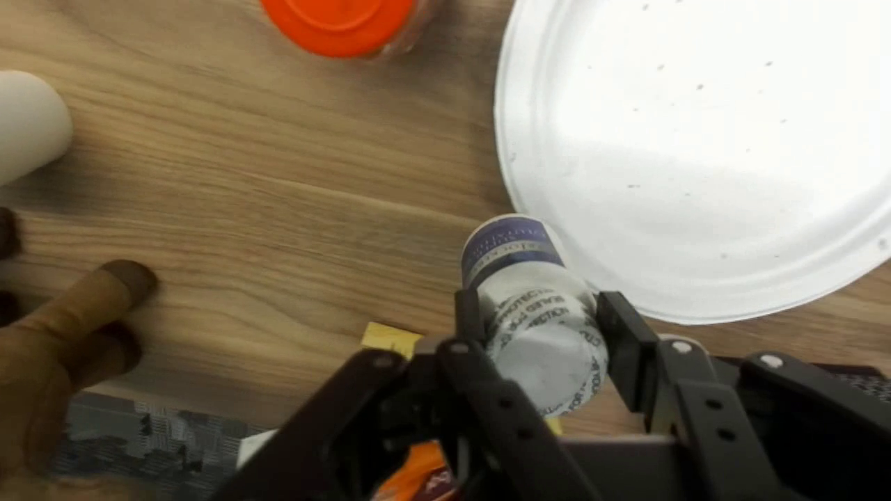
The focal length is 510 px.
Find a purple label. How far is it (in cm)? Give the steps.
Location: (511, 241)
Opposite edges: (462, 259), (549, 237)
Size in the image = sqrt((549 - 462)^2 + (259 - 237)^2) = 90 px
Physical size ≈ 3.7 cm
Depth = focal length * physical size / size in the image = 510 * 3.7 / 90 = 21.0 cm
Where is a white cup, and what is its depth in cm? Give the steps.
Location: (35, 117)
Opposite edges: (36, 76), (36, 168)
Size in the image = 168 - 76 = 92 px
Physical size ≈ 4.6 cm
Depth = focal length * physical size / size in the image = 510 * 4.6 / 92 = 25.5 cm
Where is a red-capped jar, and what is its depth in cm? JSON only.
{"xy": [342, 28], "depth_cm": 13.7}
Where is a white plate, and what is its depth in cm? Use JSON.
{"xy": [691, 110], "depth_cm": 24.2}
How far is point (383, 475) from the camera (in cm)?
11.5
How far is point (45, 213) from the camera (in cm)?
28.5
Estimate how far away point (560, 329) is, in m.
0.15
